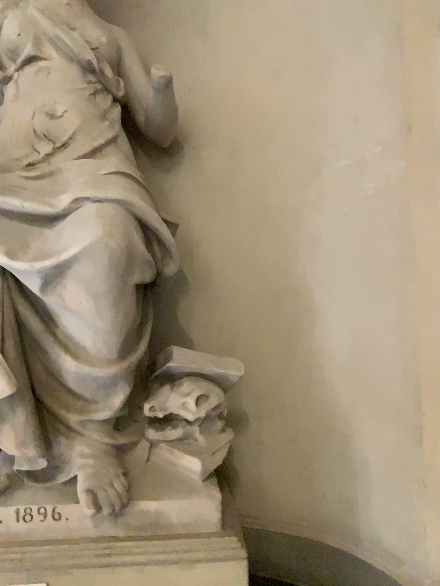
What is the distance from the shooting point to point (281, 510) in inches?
103

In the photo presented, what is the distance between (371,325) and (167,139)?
149cm

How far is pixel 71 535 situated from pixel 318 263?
1.69m

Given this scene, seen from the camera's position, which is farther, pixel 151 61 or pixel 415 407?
pixel 151 61

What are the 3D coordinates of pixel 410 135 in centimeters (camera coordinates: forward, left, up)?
(211, -82, 68)

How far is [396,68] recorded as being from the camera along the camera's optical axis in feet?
7.03

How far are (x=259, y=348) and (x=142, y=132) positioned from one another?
146 centimetres

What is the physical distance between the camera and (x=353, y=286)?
239 centimetres

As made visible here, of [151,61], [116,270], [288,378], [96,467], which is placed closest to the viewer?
[116,270]

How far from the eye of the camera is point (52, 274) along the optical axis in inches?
66.7

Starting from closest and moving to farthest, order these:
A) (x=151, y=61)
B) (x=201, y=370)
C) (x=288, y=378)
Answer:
(x=201, y=370)
(x=288, y=378)
(x=151, y=61)

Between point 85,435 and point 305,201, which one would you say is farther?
point 305,201

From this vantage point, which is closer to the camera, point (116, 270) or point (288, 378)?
point (116, 270)

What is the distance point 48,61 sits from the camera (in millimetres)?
2369

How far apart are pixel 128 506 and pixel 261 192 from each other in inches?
69.9

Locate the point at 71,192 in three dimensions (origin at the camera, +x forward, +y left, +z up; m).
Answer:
(1.87, 0.58, 0.38)

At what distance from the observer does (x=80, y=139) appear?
228cm

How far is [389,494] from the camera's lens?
2150mm

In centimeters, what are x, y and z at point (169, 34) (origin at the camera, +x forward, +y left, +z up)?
(309, 33, 163)

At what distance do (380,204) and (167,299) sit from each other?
4.44ft

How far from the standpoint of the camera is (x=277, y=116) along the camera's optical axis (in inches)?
110

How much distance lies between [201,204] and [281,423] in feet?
4.47

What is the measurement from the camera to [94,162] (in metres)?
2.14
